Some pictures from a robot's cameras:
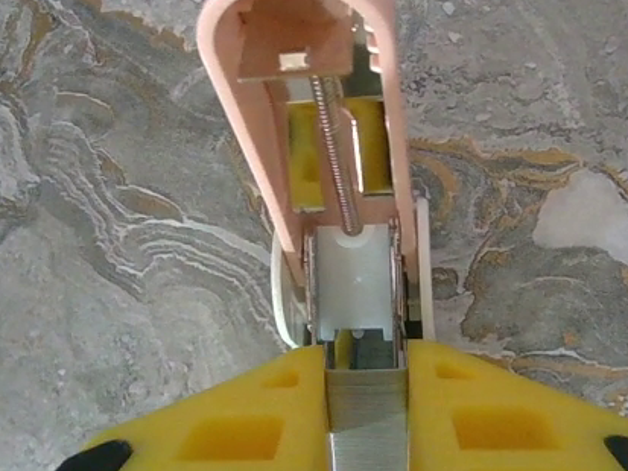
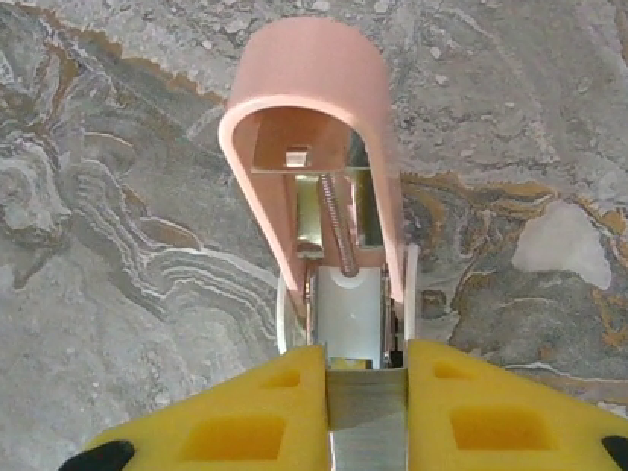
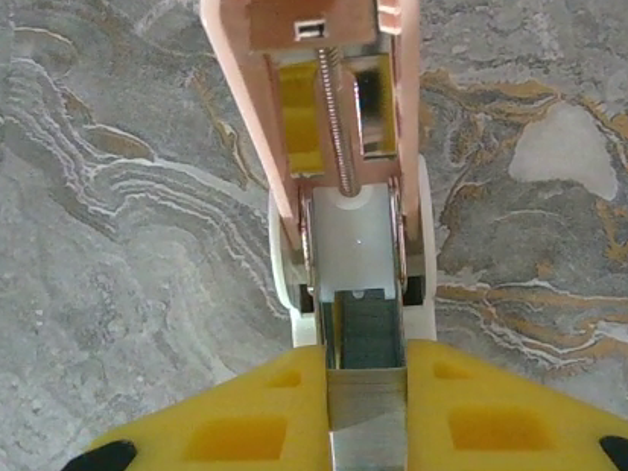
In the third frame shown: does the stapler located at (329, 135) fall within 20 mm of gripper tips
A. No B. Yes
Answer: A
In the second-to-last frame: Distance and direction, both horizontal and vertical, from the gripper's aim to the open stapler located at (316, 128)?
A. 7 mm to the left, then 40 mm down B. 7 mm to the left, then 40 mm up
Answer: B
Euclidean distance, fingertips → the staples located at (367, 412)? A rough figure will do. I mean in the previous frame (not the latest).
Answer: 6 mm
